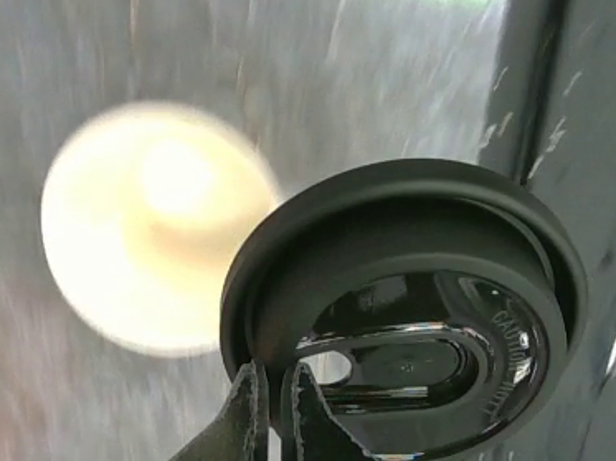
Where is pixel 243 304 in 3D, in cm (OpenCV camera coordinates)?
(-1.5, 1.7, 14.6)

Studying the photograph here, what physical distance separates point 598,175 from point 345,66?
0.422 ft

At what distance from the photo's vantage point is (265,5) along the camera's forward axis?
0.297 meters

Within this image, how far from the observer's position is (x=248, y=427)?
3.92 inches

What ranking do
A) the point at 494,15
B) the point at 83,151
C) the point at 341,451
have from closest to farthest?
1. the point at 341,451
2. the point at 83,151
3. the point at 494,15

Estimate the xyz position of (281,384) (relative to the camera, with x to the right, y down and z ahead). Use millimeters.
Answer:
(-6, 32, 133)

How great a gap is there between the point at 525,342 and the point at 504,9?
0.646 ft

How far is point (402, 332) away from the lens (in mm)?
139

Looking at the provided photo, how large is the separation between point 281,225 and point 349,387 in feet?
0.146

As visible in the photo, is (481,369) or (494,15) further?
(494,15)

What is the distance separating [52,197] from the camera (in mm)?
227

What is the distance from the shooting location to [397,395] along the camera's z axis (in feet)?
0.510

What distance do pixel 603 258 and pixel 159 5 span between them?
24.1 cm

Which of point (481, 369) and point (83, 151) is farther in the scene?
point (83, 151)

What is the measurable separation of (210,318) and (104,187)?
6.0cm

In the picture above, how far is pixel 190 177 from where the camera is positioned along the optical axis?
0.227 m

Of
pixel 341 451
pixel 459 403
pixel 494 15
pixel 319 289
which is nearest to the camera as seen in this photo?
pixel 341 451

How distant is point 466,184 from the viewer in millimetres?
135

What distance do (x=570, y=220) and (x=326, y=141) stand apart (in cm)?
12.4

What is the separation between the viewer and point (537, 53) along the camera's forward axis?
302mm

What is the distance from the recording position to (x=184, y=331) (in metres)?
0.238

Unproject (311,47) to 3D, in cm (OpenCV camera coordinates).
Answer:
(0.1, -8.2, 30.1)

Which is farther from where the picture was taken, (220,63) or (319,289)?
(220,63)
